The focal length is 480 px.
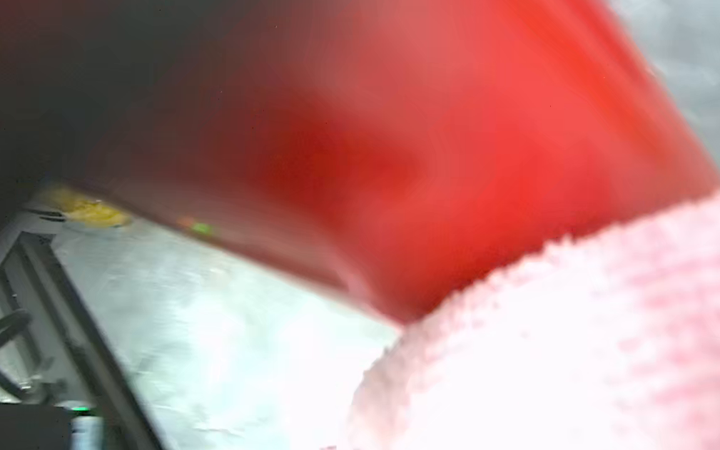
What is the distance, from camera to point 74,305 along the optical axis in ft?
1.596

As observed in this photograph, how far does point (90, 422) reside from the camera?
37.4 cm

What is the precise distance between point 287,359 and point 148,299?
17.1 cm

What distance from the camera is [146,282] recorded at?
0.429 meters

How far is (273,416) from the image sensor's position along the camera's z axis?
28.5cm

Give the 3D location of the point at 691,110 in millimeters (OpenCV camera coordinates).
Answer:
(147, -48, 185)

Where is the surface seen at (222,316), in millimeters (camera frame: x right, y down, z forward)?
(-86, 55, 348)

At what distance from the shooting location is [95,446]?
1.195 feet

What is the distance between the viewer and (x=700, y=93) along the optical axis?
0.185 metres

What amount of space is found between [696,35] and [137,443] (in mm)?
397

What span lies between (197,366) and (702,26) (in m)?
0.348

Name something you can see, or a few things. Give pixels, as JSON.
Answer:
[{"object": "red cylindrical metal thermos", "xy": [382, 98]}]

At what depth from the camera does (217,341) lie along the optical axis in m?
0.341

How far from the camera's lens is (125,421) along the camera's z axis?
369 millimetres
